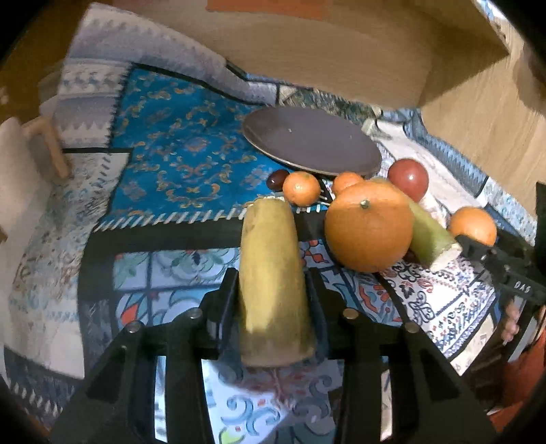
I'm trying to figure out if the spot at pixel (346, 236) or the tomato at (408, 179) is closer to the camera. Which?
the spot at pixel (346, 236)

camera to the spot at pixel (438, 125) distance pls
approximately 34.7 cm

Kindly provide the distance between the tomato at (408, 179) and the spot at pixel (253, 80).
approximately 29.8 cm

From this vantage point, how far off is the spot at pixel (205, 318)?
approximately 7.1 cm

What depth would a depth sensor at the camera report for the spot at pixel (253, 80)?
approximately 31.0 cm

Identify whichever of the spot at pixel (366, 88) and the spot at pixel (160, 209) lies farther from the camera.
the spot at pixel (366, 88)

